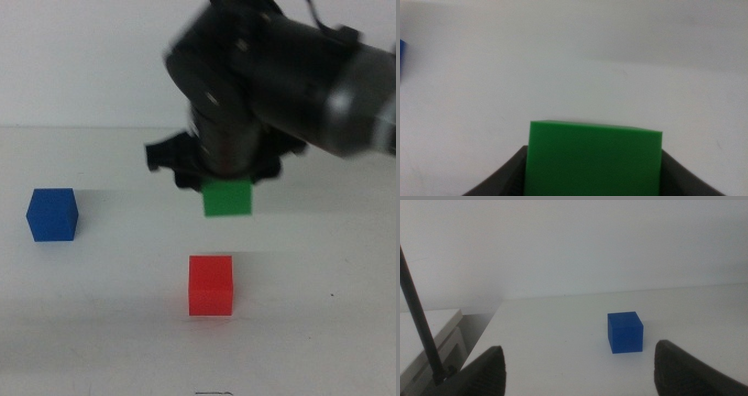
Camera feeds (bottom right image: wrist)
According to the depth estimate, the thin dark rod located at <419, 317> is 427 millimetres from the camera.
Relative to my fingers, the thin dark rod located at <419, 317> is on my left.
